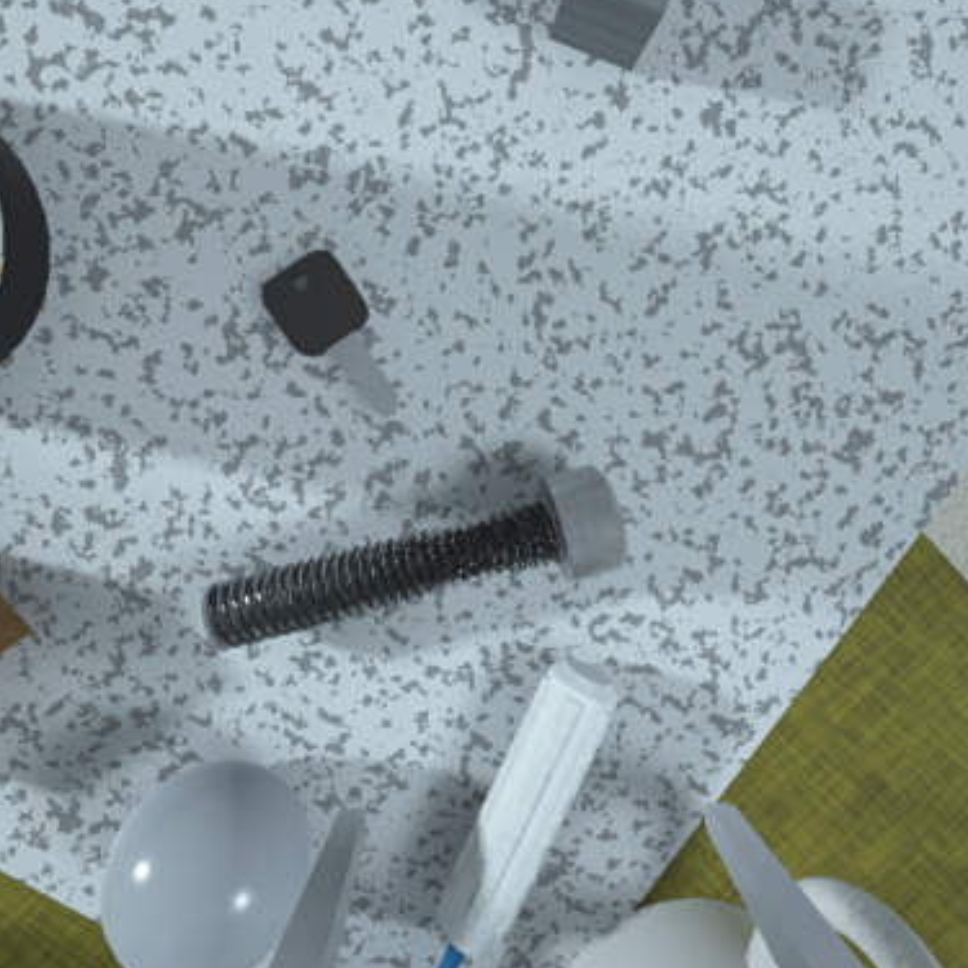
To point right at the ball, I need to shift 6.1 centimeters left and 2.0 centimeters down.
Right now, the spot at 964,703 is 13.7 centimeters from the gripper tips.
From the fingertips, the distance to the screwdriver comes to 4.6 centimeters.
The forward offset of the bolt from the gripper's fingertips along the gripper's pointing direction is 3.3 centimeters.
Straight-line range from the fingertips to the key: 10.8 centimeters.
